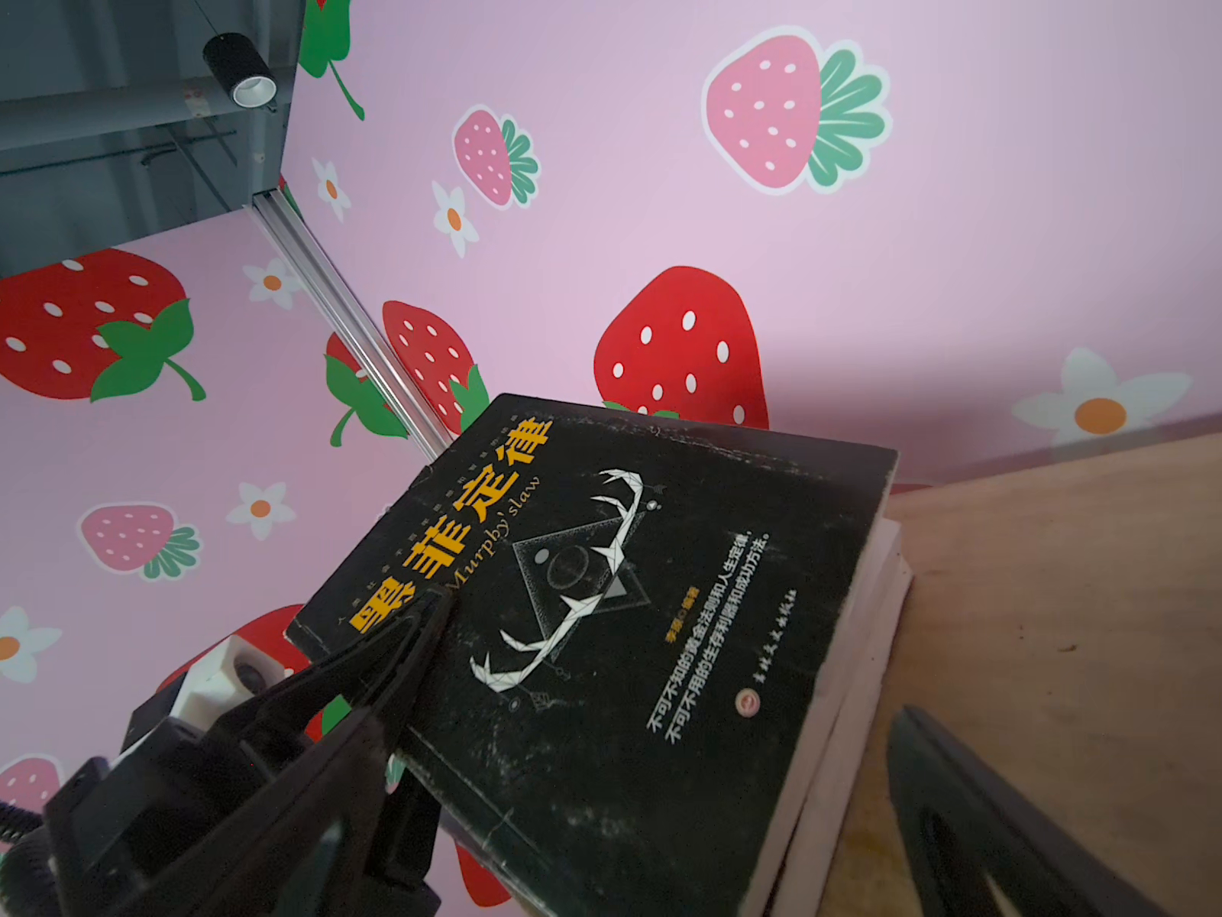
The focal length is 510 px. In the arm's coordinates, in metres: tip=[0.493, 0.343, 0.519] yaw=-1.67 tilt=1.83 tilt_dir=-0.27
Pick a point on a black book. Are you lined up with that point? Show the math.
Black book: pixel (652, 558)
Going straight down, the gripper lands at: (746, 909)
Offset right in the image ≈ 0.008 m (measured parallel to the ground, though from here the point appears left of the landing spot)
Offset up in the image ≈ 0.070 m
Image right, in the arm's axes = (cos(yaw), sin(yaw)) = (cos(-1.67), sin(-1.67)) = (-0.099, -0.995)
Image up, in the arm's axes = (-sin(yaw), cos(yaw)) = (0.995, -0.099)
Move = offset right * image right + offset up * image up = 0.008 * (-0.099, -0.995) + 0.070 * (0.995, -0.099) = (0.069, -0.015) m
New position = tip + move = (0.493, 0.343) + (0.069, -0.015) = (0.562, 0.328) m
Length of the move = sqrt(0.069^2 + (-0.015)^2) = 0.071 m
Lined up (within 0.02 m)? 0.071 >= 0.02, so no
